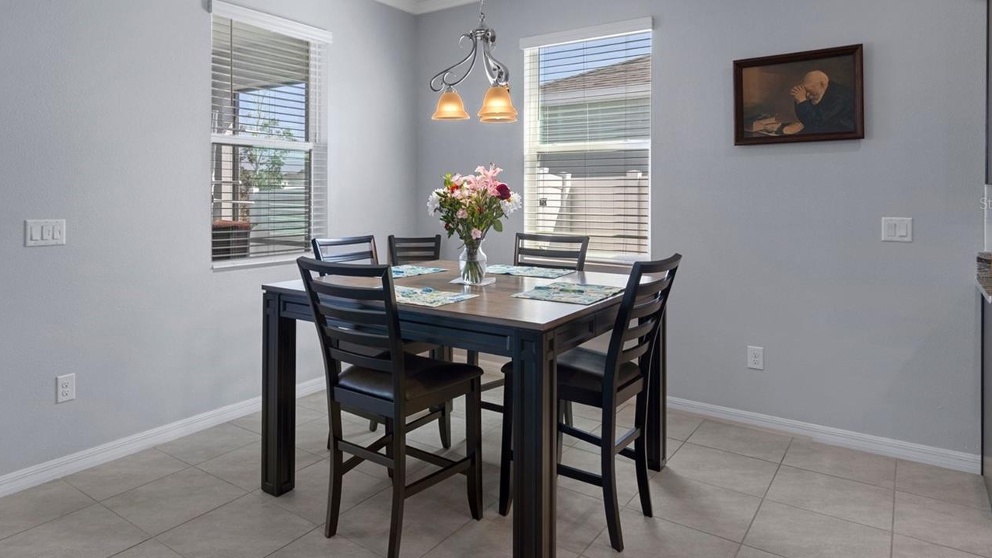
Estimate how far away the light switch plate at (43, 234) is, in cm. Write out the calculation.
Endpoints: (24, 233), (66, 232)
Actual span ≈ 19.5 cm
Span in the image = √((66 - 24)² + (233 - 232)²) = 42 px
Focal length ≈ 590 px
Distance = focal length × actual span / span in the image = 590 × 19.5 / 42 = 273.9 cm
